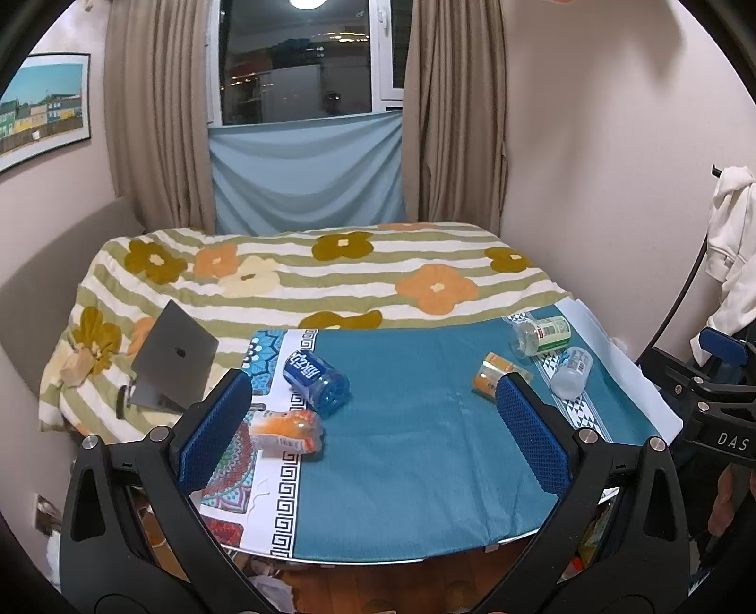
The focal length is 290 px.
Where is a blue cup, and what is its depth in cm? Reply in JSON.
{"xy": [315, 384], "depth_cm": 36.2}
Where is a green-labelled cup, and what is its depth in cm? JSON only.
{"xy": [542, 334], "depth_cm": 42.6}
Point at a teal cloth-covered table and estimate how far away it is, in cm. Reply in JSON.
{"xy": [416, 463], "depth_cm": 31.6}
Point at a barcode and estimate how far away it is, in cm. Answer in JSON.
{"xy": [577, 368], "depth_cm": 35.2}
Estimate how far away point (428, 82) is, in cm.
115.4
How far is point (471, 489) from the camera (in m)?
0.28
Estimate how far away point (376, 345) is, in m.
0.50
